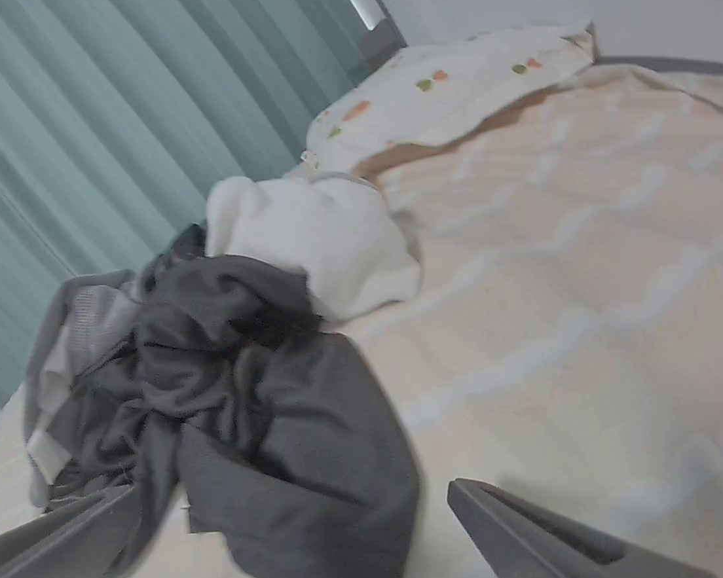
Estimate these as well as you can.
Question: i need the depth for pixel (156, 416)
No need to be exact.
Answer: Depth: 8 inches.

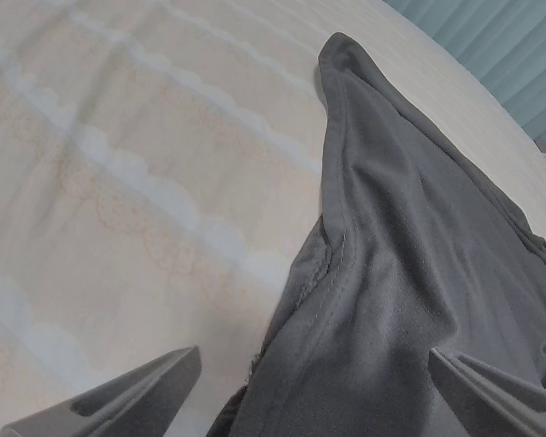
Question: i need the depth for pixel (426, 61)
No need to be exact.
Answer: Depth: 18 inches.

